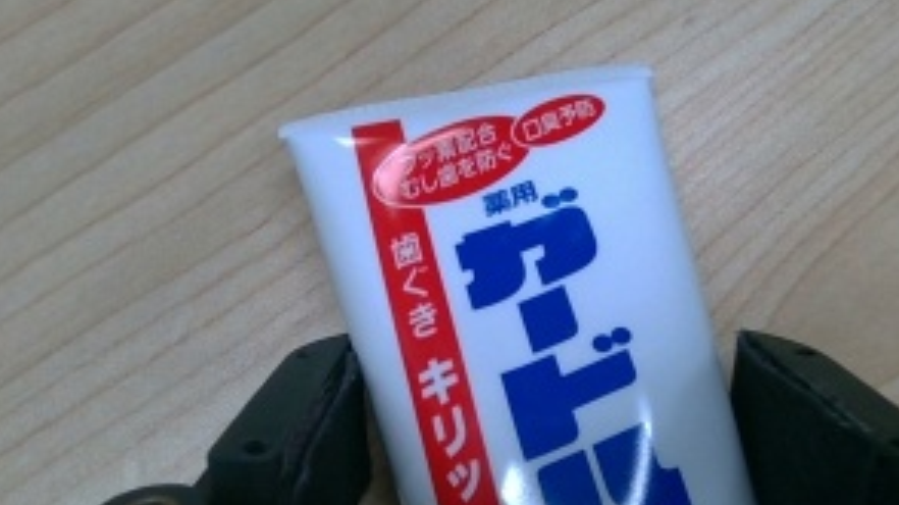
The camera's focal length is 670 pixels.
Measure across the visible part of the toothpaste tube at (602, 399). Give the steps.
Physical span ≈ 4.4 cm
Opposite edges: (388, 454), (720, 370)
Apparent span = √((720 − 388)² + (454 − 370)²) = 342 px
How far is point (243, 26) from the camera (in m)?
0.119
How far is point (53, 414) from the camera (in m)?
0.108
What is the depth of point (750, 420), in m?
0.086
